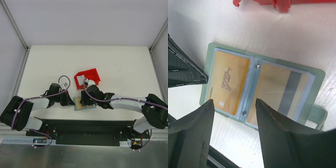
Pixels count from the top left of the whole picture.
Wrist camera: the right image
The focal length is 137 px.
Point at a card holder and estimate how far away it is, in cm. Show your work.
Location: (254, 74)
Edge pixels: (208, 79), (322, 108)
Size in pixels = sqrt((322 - 208)^2 + (108 - 79)^2) = 118 px
Actual size: about 16.5 cm
Distance from the camera = focal length * actual size / size in pixels = 137 * 16.5 / 118 = 19.2 cm
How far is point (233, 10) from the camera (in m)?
0.198
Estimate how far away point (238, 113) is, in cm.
21.2
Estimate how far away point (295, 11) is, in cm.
16.3
